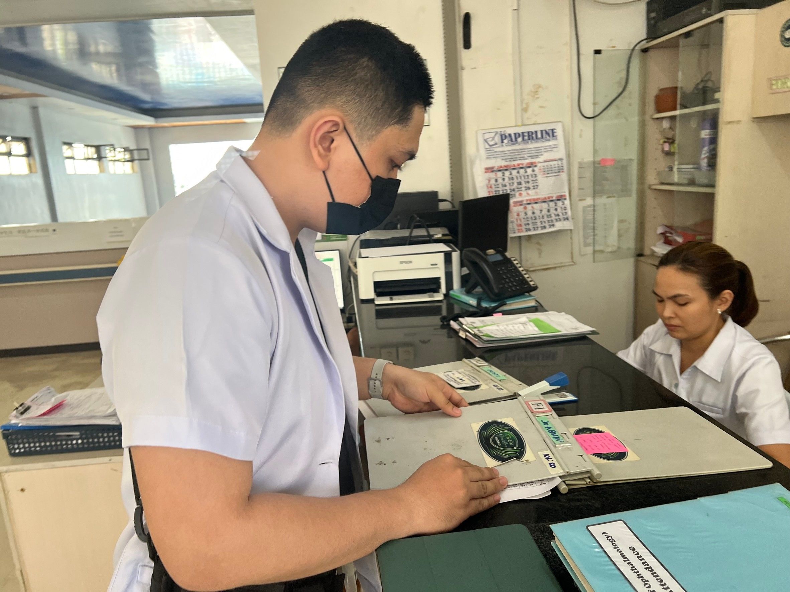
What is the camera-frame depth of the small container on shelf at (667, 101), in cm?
276.8
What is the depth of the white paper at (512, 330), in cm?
166.4
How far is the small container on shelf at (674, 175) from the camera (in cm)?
274.8
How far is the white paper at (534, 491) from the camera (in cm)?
81.9
